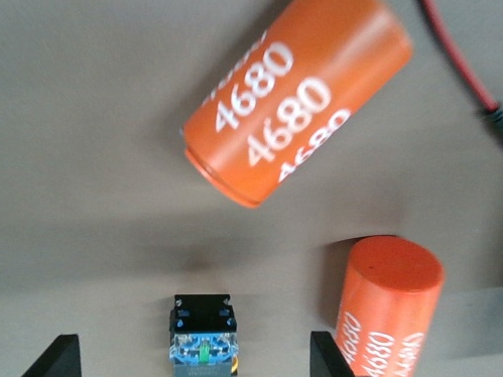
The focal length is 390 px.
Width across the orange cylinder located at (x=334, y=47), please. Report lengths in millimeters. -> 42mm
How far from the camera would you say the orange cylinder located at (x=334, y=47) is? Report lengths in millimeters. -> 125mm
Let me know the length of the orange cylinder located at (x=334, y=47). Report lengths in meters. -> 0.081m
